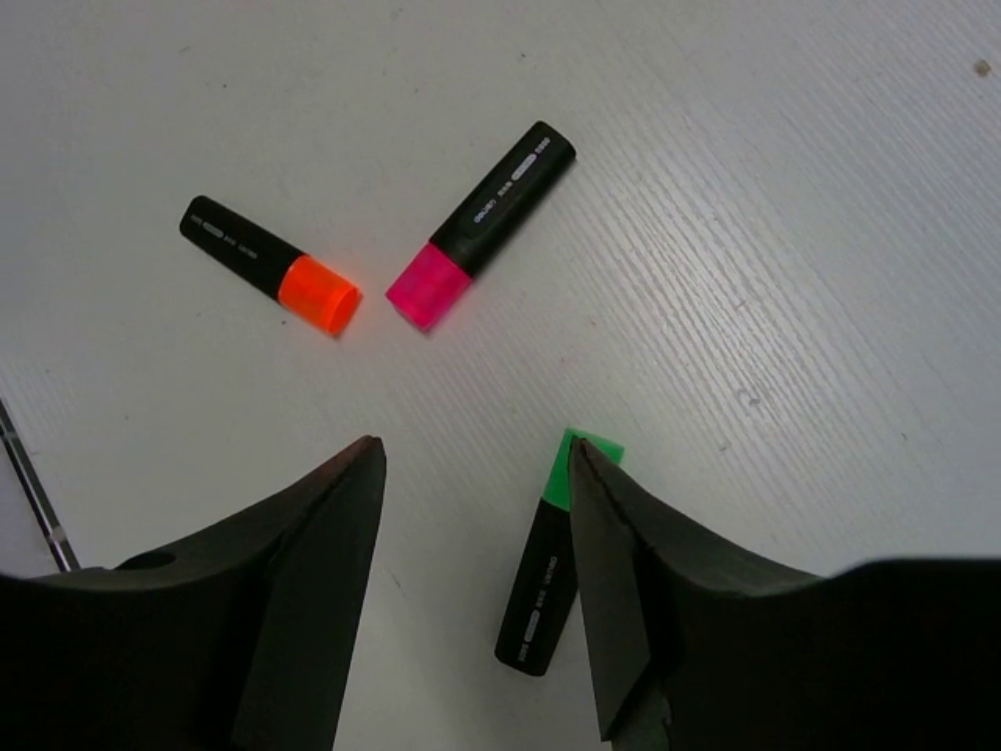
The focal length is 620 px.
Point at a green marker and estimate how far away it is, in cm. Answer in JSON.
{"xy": [543, 590], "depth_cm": 25.7}
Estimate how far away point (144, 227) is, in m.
0.330
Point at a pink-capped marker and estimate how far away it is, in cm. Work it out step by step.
Pixel: (502, 202)
Endpoints: (403, 316), (558, 133)
Span in pixels = √((558 − 403)² + (316 − 133)²) = 240 px
Actual span ≈ 10.5 cm
Depth = focal length × actual span ÷ span in pixels = 620 × 10.5 ÷ 240 = 27.1 cm
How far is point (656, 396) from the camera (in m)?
0.262
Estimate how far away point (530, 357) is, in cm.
27.6
